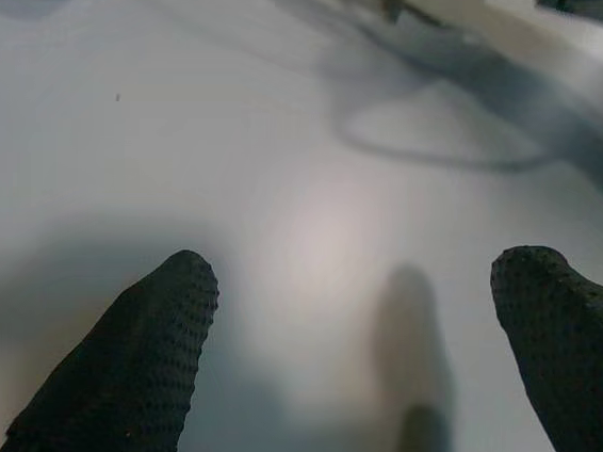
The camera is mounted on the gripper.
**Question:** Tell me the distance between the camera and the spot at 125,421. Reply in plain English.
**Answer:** The spot at 125,421 lies at roughly 60 millimeters from the camera.

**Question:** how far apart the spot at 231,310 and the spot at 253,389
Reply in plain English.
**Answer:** The spot at 231,310 and the spot at 253,389 sit about 20 millimeters from each other.

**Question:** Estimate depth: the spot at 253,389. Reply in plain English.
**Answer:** By my estimate, the spot at 253,389 is 98 millimeters from the camera.

